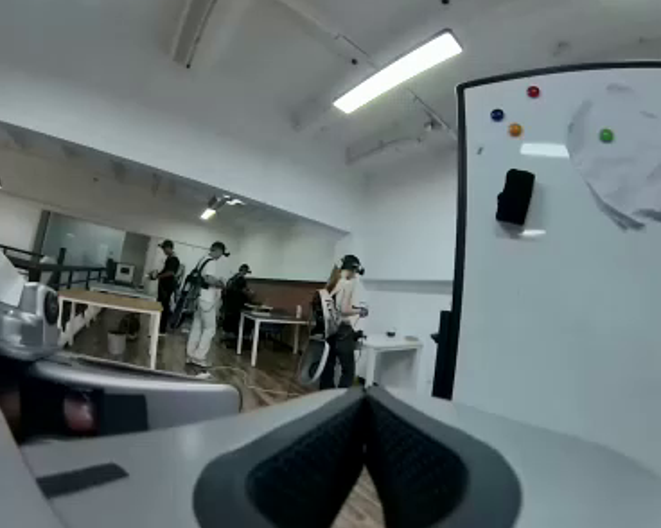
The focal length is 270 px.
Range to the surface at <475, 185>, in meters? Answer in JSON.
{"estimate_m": 0.54}
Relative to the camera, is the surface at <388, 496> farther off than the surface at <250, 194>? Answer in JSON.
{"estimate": false}
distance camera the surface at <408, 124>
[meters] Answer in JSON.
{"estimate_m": 3.19}
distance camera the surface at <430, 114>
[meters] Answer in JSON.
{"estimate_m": 2.62}
